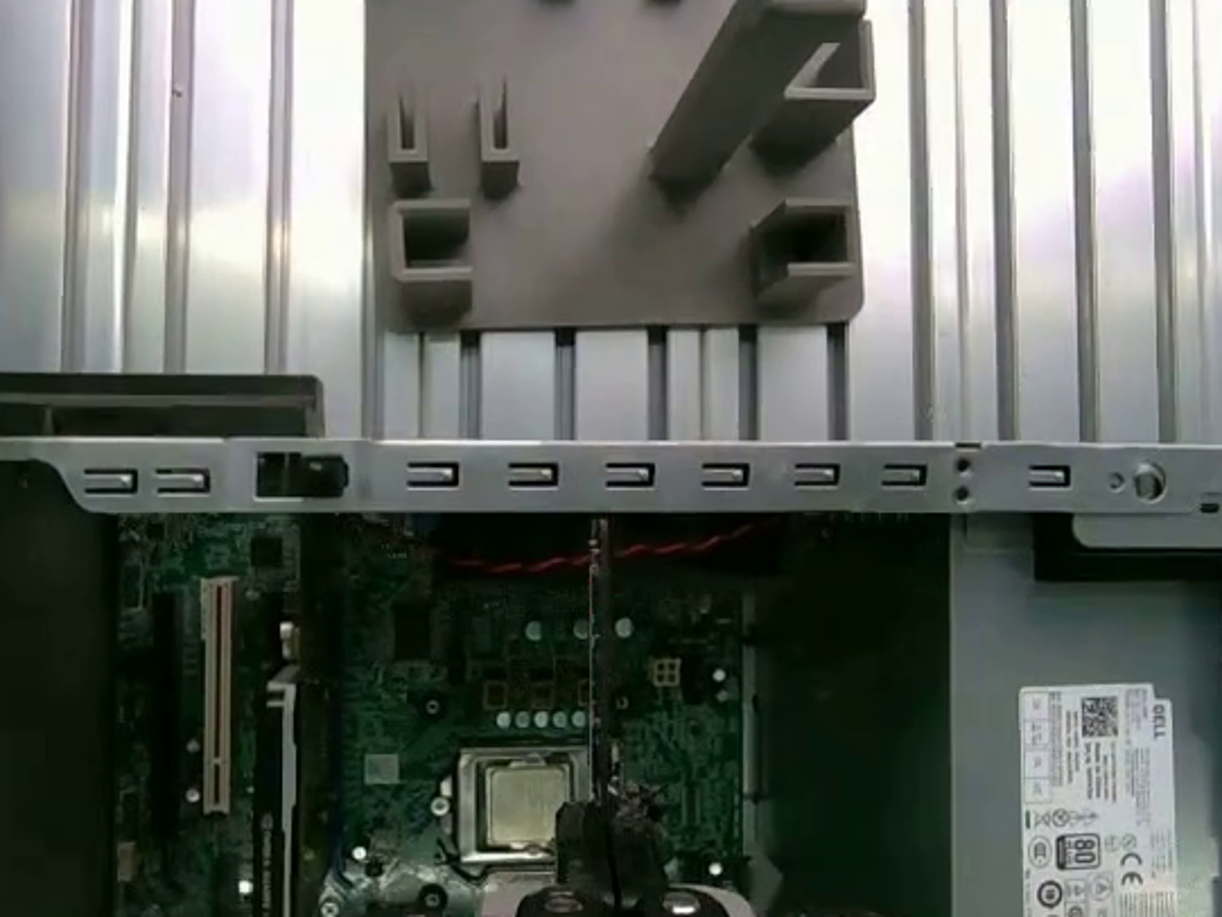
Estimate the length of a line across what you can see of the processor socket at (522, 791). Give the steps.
Actual span ≈ 4.6 cm
Opposite edges: (522, 746), (522, 863)
Span in the image = 863 − 746 = 117 px
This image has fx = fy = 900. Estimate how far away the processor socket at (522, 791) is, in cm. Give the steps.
Depth = focal length × actual span / span in the image = 900 × 4.6 / 117 = 35.4 cm
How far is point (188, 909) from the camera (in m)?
0.337
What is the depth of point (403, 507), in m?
0.197
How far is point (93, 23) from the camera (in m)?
0.358
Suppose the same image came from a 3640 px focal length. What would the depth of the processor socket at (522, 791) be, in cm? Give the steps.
Depth = focal length × actual span / span in the image = 3640 × 4.6 / 117 = 143.1 cm
